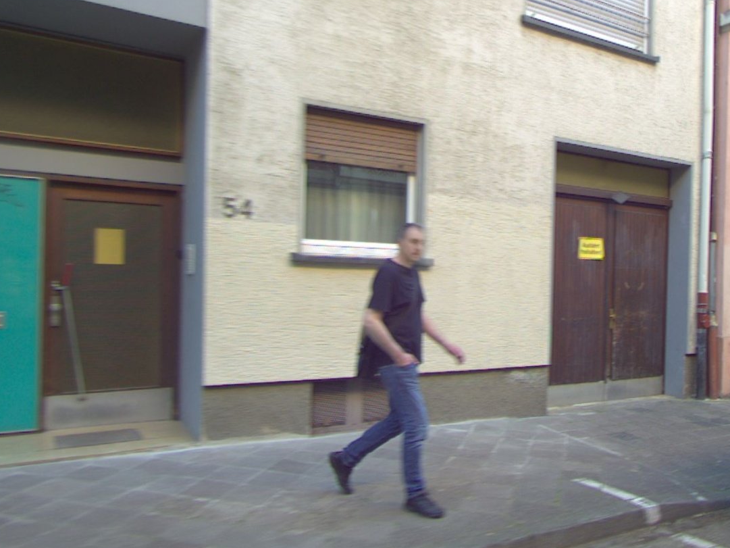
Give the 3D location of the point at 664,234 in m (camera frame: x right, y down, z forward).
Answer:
(4.01, -0.51, 8.52)

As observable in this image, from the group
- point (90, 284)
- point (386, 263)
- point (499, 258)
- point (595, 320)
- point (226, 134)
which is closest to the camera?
point (386, 263)

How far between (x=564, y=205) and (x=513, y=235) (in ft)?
3.81

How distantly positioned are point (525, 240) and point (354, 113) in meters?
2.26

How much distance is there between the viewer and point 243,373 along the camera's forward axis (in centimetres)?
574

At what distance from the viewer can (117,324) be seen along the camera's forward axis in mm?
6188

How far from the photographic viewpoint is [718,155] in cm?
832

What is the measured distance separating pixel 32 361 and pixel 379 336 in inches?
128

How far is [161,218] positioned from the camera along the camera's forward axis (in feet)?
20.7

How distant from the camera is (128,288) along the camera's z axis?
20.5 ft

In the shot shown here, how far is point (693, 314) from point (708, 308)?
0.21 metres

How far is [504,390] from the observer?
6914mm

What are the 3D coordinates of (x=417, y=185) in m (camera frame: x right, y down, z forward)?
(0.52, -0.82, 6.44)

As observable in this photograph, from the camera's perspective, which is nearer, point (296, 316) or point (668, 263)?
point (296, 316)

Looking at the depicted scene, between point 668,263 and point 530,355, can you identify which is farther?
point 668,263

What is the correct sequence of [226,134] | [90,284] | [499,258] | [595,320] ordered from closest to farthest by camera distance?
[226,134] → [90,284] → [499,258] → [595,320]

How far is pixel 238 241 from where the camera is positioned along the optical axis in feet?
18.7

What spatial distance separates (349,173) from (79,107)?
2347 mm

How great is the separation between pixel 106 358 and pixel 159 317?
54cm

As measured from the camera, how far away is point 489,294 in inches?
268

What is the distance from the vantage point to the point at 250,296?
18.8 ft

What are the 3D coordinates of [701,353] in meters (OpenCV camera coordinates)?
(4.45, 1.02, 8.30)
